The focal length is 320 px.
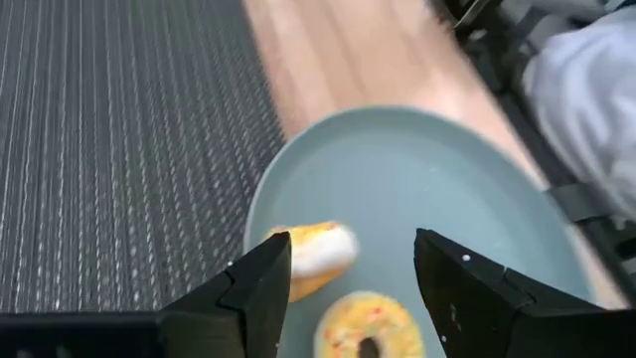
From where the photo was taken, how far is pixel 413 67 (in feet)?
0.868

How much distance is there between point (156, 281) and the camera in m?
0.145

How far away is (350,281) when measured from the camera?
163 mm

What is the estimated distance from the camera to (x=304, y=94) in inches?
8.68

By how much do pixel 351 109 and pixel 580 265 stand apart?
0.538 ft

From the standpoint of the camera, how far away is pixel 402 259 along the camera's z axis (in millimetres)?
176

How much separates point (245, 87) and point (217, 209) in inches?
3.47

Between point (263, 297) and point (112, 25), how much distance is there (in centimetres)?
22.6

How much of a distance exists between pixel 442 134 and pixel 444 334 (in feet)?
0.520

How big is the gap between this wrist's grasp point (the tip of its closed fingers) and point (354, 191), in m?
0.082

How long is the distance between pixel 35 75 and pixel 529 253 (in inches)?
12.24

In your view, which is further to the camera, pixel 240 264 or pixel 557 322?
pixel 240 264

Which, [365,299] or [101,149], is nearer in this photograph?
[365,299]

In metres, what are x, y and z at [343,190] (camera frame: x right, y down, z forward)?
(0.013, 0.005, 0.189)

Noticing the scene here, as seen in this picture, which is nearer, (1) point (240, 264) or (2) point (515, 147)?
(1) point (240, 264)

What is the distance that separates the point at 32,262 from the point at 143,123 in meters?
0.084

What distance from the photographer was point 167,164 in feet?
0.566

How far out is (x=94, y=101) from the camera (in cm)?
18.0

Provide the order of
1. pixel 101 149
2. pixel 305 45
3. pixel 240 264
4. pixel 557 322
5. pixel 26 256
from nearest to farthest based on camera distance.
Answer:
1. pixel 557 322
2. pixel 240 264
3. pixel 26 256
4. pixel 101 149
5. pixel 305 45

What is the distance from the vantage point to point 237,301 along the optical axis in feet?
0.200

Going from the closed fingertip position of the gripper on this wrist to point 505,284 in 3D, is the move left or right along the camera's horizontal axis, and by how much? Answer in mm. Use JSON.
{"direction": "right", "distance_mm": 28}

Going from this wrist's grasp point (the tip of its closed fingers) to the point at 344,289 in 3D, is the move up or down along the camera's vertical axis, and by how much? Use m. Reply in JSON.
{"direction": "down", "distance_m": 0.034}

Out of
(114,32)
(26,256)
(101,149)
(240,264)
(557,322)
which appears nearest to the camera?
(557,322)

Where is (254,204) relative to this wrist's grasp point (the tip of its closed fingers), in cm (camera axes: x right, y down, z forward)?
(-4.3, -0.8, 5.2)

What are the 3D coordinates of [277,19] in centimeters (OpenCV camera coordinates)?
(-3.4, -12.8, 25.1)

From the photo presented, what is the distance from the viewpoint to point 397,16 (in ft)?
0.964

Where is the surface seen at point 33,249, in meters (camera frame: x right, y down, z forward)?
(-0.126, 0.029, 0.139)
